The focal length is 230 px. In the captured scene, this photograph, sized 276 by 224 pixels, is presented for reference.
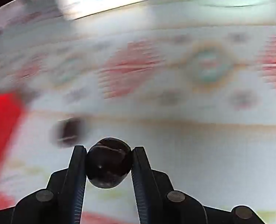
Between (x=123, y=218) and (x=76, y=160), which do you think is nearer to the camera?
(x=76, y=160)

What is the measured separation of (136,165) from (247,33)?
221 millimetres

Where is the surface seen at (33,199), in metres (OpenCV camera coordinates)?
(-0.037, 0.033, 0.072)

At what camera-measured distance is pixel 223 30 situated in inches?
9.90

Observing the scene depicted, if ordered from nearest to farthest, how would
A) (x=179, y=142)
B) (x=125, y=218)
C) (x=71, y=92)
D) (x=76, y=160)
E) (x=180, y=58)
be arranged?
1. (x=76, y=160)
2. (x=125, y=218)
3. (x=179, y=142)
4. (x=180, y=58)
5. (x=71, y=92)

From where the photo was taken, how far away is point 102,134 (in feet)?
0.716

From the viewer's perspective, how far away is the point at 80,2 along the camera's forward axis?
350 millimetres

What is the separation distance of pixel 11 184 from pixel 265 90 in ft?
0.908

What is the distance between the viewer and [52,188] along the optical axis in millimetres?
85

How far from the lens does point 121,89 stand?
24.6 centimetres

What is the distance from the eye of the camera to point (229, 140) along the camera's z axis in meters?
0.176

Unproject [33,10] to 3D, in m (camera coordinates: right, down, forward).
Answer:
(-0.281, -0.276, 0.525)

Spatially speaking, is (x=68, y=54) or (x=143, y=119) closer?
(x=143, y=119)

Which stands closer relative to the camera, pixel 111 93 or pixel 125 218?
pixel 125 218

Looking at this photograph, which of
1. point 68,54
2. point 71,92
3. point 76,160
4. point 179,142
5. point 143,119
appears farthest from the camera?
point 68,54

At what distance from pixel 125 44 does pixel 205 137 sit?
0.563ft

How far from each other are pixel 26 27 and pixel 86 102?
1.130ft

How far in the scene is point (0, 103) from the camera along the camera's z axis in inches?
10.73

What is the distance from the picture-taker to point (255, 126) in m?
0.174

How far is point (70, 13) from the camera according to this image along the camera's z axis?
367mm

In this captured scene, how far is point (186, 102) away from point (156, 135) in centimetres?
4.4

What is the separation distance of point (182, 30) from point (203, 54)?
54mm

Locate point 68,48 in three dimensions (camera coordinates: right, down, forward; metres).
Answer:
(-0.107, -0.099, 0.332)
